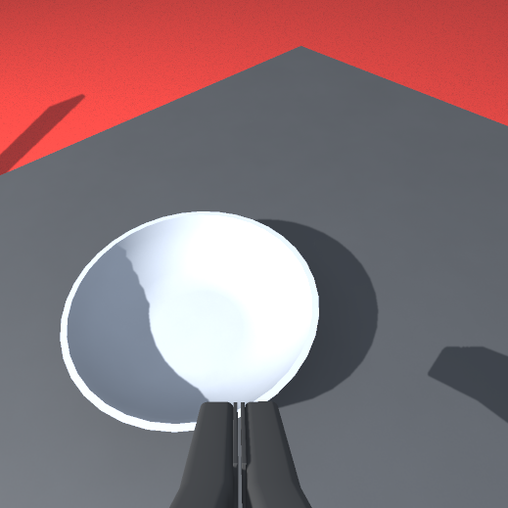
My hand camera: how far up or down to point (448, 114) from my aim?

9.7 centimeters up

Check: the bowl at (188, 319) lies to the left of the end effector? Reply YES or NO.

YES

How far ahead along the tool axis is point (309, 242) from the TCP?

16.1 centimeters

What is the lateral distance, with direction, from the gripper tips to point (65, 496)?

7.2 centimeters left

On the wrist camera, does the arm need to shift up or down to be pointed dead at point (309, 242)?

up

